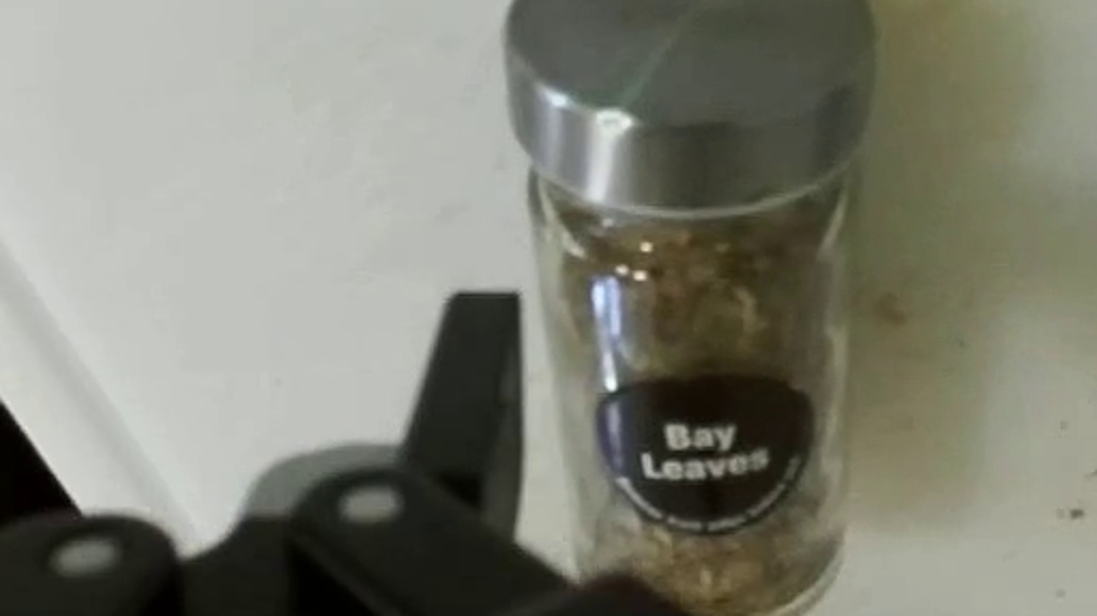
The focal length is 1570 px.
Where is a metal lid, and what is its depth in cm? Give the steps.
Pixel: (692, 37)
Opposite edges: (507, 71), (872, 71)
Size in the image = 872 - 507 = 365 px
True size ≈ 4.3 cm
Depth = focal length · true size / size in the image = 1570 · 4.3 / 365 = 18.5 cm
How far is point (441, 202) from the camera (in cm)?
24.5
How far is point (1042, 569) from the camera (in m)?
0.286
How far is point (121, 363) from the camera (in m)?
0.275
